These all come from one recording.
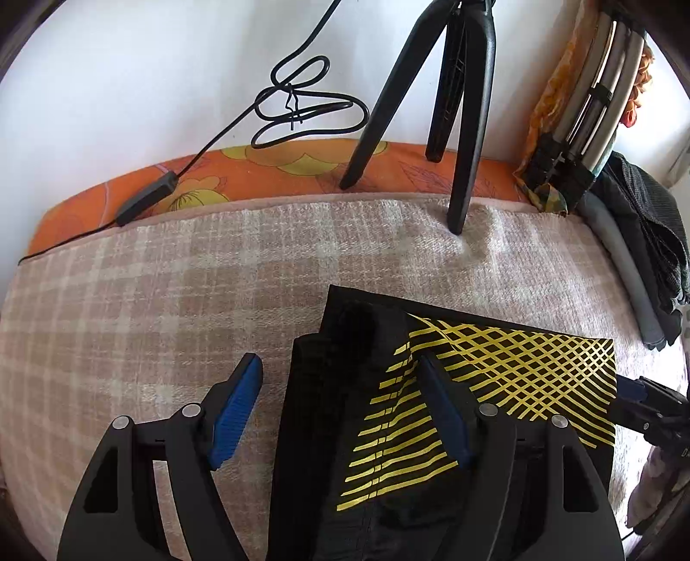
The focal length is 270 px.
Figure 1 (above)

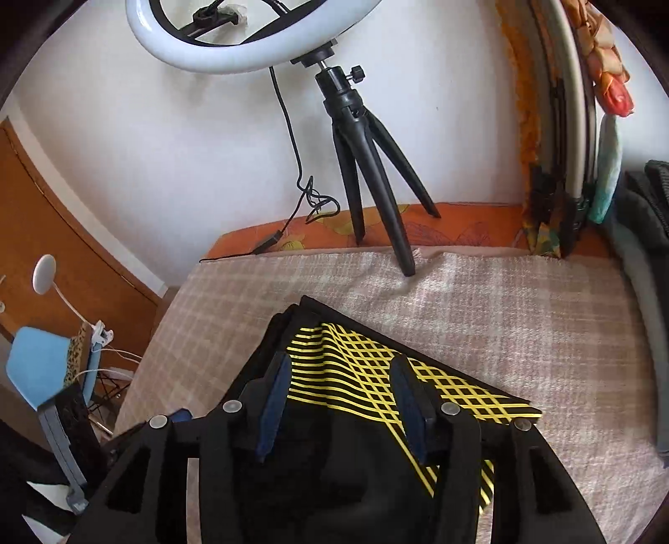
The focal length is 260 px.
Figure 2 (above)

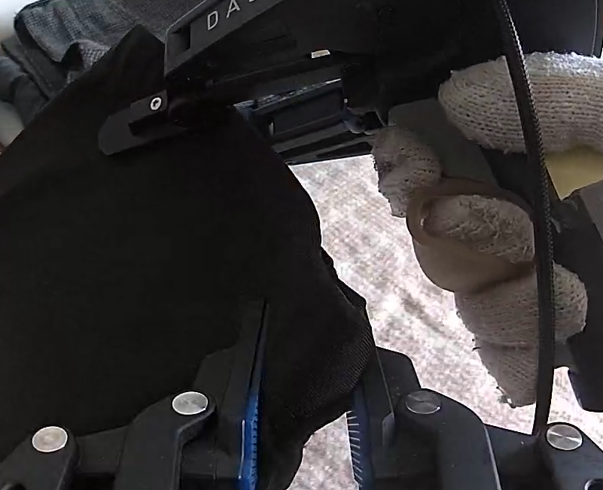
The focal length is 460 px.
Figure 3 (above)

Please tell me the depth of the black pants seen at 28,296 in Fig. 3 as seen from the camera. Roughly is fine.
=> About 16 cm
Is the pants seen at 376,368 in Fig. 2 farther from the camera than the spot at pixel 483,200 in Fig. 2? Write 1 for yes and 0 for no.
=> 0
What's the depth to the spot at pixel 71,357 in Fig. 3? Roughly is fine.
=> About 15 cm
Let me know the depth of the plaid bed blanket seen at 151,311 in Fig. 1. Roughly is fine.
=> About 13 cm
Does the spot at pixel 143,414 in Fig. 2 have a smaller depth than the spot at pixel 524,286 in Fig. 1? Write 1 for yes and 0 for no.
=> 0
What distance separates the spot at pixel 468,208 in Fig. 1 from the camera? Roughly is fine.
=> About 19 cm
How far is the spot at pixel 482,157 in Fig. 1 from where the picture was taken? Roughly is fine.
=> About 25 cm
